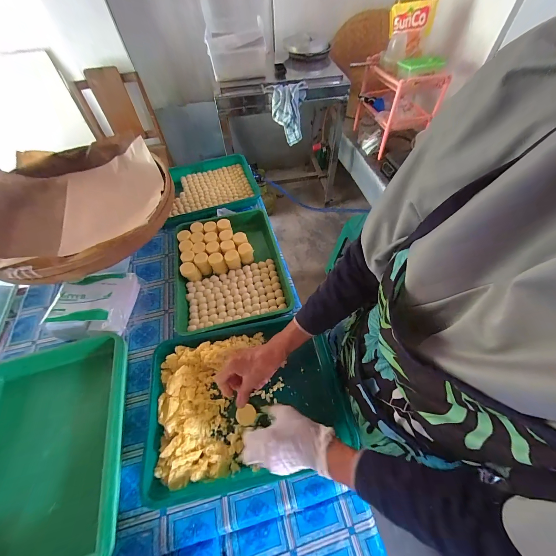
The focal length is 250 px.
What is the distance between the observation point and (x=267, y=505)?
1.339 ft

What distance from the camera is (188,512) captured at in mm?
406

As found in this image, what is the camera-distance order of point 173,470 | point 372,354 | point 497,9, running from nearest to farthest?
point 372,354 → point 173,470 → point 497,9

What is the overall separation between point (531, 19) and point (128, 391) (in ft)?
6.245

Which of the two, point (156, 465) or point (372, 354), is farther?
point (156, 465)

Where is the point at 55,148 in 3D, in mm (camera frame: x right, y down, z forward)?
(-1759, -1026, 1971)

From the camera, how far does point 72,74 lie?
1.492 m

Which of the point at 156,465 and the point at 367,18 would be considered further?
the point at 367,18

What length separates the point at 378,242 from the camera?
1.079 ft

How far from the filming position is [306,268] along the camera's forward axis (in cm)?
151.4

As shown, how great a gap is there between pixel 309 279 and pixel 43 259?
112.1cm

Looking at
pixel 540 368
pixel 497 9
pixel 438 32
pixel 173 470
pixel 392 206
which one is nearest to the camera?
pixel 540 368

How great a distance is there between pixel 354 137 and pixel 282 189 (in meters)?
0.548

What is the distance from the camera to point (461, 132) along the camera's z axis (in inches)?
7.35

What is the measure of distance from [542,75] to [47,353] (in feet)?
2.427

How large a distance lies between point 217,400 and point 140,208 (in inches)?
20.73

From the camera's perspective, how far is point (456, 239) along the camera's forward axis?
169 mm

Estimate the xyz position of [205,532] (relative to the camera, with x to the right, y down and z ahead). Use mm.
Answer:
(-113, 399, 391)

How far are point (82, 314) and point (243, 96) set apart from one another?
3.995 feet

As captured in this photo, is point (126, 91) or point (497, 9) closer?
point (497, 9)

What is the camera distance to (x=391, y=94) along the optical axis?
137.8 cm

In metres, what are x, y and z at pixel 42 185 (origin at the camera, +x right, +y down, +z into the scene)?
(-0.677, -0.267, 0.716)

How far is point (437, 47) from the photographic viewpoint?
119.3 centimetres
